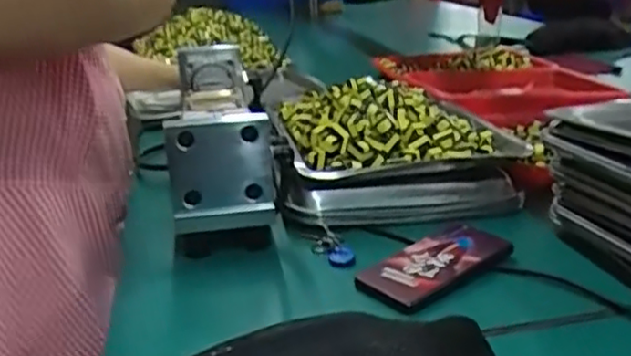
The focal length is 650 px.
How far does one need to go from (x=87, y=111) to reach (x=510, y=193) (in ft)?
1.66

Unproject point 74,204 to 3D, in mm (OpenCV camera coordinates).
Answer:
(-273, 31, 744)

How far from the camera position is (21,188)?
723 mm

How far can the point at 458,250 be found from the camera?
0.64 m

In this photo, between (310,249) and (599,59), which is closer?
(310,249)

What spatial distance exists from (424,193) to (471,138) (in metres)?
0.11

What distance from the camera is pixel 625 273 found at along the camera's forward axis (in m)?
0.60

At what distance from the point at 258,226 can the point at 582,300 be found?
32.2 centimetres

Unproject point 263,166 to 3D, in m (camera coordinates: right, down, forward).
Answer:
(-0.055, -0.012, 0.691)

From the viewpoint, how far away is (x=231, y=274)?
671 mm

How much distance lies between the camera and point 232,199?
672 mm

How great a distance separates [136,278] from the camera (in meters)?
0.66

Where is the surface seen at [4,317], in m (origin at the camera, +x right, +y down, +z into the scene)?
(-0.352, 0.157, 0.743)

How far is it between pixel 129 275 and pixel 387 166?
1.028 ft

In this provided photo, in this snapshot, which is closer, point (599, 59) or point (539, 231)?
point (539, 231)

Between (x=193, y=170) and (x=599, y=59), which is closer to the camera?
(x=193, y=170)

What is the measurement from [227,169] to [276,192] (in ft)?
0.25

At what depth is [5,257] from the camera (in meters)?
0.74

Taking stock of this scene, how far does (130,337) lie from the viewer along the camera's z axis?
2.072 feet

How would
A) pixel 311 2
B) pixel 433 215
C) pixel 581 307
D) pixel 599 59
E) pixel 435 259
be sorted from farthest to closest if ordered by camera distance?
pixel 311 2, pixel 599 59, pixel 433 215, pixel 435 259, pixel 581 307

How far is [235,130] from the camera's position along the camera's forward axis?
63.4 cm

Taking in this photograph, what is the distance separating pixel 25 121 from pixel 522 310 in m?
0.59

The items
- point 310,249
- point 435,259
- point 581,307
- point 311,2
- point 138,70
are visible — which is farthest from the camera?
point 311,2
